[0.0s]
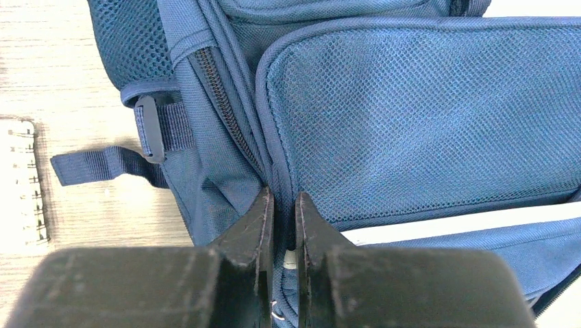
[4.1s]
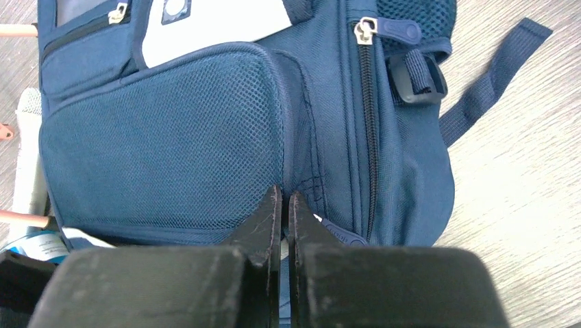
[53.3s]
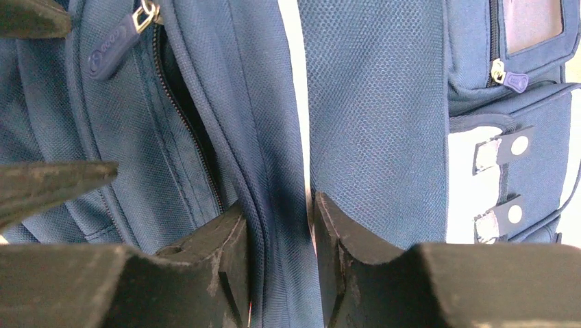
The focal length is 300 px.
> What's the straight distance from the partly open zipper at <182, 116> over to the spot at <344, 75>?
Around 0.076 m.
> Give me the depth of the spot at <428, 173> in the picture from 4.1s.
Approximately 0.192 m.
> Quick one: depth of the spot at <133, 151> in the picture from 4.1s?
0.190 m from the camera.
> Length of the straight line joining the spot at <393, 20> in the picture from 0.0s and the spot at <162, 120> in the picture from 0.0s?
Around 0.135 m.
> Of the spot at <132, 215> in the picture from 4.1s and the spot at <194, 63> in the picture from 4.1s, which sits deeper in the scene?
The spot at <132, 215> in the picture from 4.1s is more distant.
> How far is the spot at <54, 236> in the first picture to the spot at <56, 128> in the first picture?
Approximately 0.093 m.
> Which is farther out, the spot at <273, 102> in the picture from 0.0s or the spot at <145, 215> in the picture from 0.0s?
The spot at <145, 215> in the picture from 0.0s.
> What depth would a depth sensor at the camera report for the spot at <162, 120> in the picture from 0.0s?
Approximately 0.169 m.
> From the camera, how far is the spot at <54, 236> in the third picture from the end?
Looks like 0.251 m.
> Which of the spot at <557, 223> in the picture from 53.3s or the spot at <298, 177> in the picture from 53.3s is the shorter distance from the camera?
It's the spot at <298, 177> in the picture from 53.3s.
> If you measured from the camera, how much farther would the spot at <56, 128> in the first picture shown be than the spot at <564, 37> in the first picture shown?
It's 0.070 m deeper.
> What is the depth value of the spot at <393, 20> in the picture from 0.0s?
About 0.145 m from the camera.
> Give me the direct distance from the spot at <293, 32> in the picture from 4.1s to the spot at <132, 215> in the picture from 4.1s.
0.160 m or so.
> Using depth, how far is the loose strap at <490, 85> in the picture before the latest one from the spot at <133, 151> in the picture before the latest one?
0.279 m
